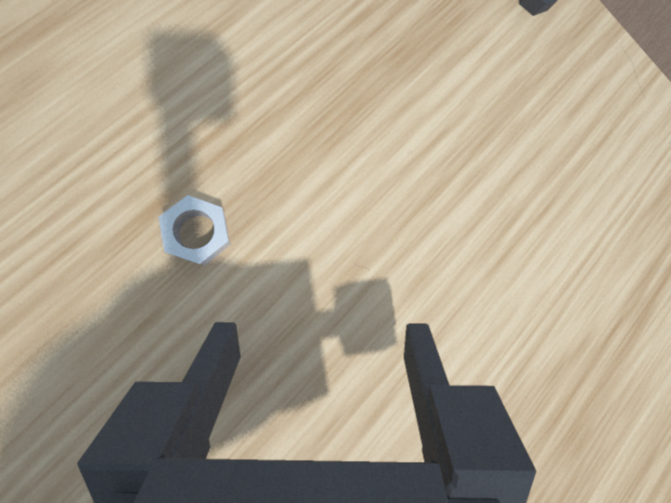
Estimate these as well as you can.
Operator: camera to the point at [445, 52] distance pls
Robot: 20.4 cm from the camera.
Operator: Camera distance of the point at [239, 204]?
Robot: It's roughly 17.3 cm from the lens.
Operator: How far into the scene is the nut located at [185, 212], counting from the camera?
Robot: I'd estimate 15.7 cm.
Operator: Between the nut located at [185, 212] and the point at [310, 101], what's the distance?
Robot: approx 8.3 cm
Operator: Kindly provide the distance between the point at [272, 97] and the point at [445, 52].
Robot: Roughly 10.0 cm.
